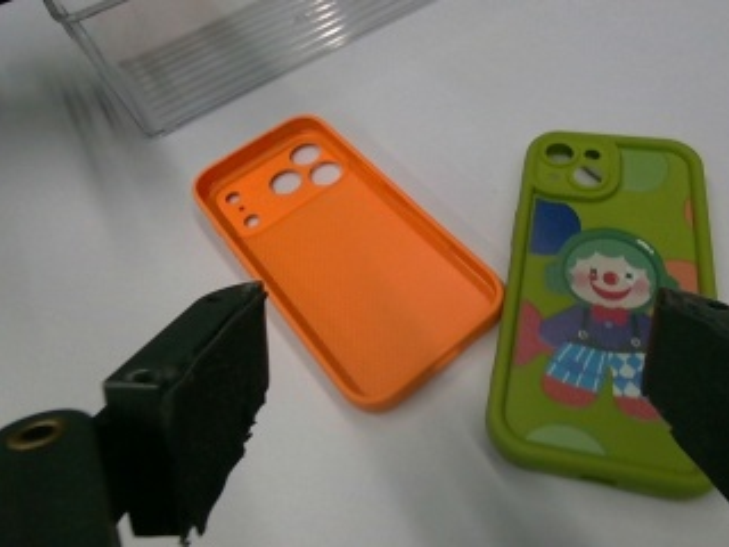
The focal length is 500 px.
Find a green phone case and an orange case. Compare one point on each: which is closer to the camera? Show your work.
Green phone case: at (604, 297), depth ≈ 18.5 cm
Orange case: at (347, 256), depth ≈ 22.1 cm
Depths: 18.5 < 22.1
Closer to the camera: green phone case
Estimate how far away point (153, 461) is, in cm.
6.4
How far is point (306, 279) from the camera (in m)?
0.217
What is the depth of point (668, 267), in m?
0.188
